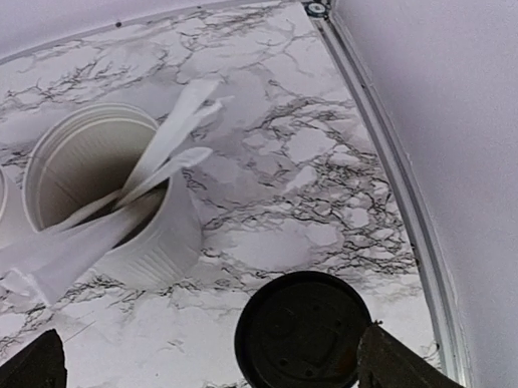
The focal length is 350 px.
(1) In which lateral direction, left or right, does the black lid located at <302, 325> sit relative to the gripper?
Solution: right
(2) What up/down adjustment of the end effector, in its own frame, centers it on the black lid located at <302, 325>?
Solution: 7.2 cm down
